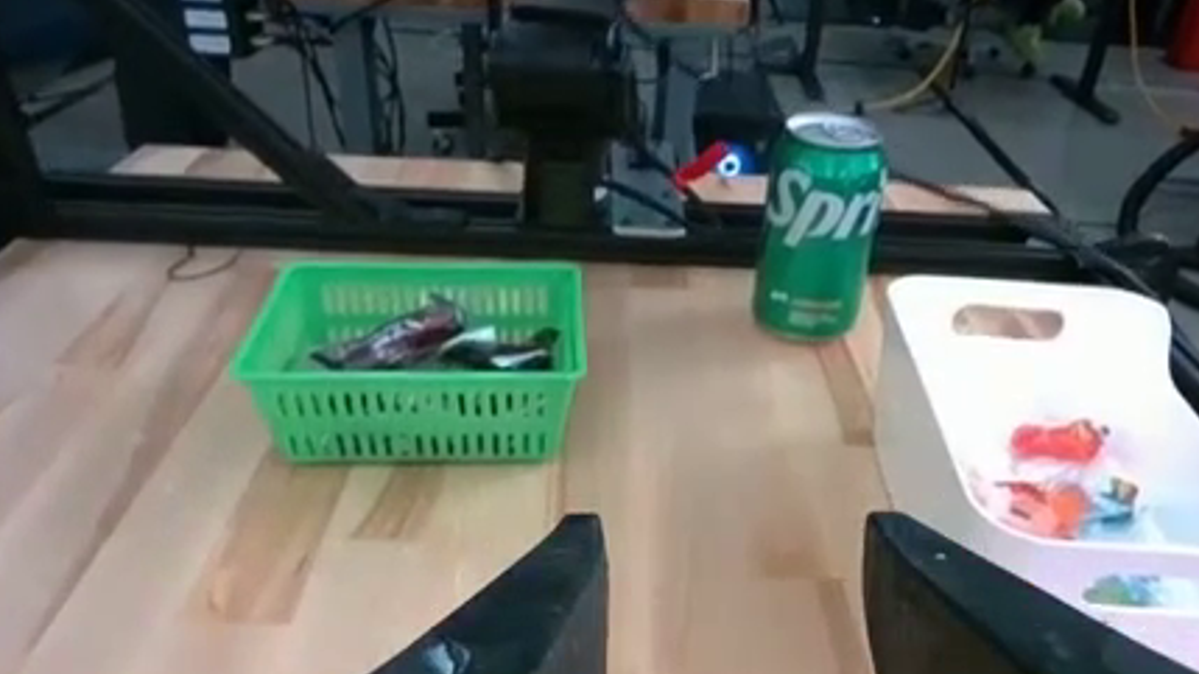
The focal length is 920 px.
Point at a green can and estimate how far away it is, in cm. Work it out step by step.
Pixel: (823, 227)
Edges: (807, 338), (835, 114)
Size in the image = sqrt((835 - 807)^2 + (338 - 114)^2) = 226 px
Physical size ≈ 12.7 cm
Depth = focal length * physical size / size in the image = 920 * 12.7 / 226 = 51.7 cm
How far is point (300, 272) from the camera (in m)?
0.467
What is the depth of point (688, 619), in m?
0.360
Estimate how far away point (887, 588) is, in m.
0.097
